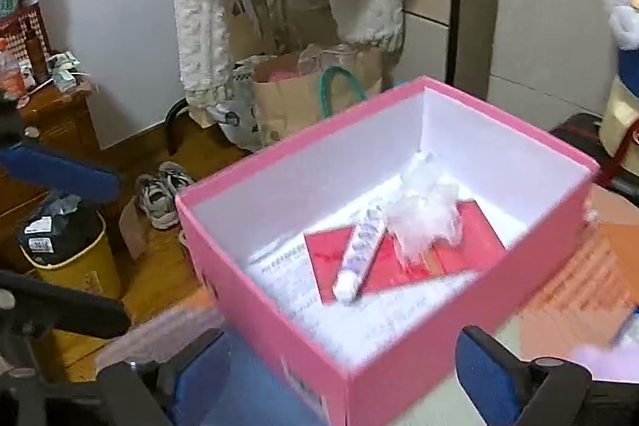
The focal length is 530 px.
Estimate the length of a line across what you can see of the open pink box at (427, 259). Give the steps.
Physical size: about 23.1 cm
Endpoints: (306, 129), (493, 330)
Size in the image = sqrt((493 - 306)^2 + (330 - 129)^2) = 275 px
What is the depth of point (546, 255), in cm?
41.4
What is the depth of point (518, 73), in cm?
106.8
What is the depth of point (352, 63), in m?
1.273
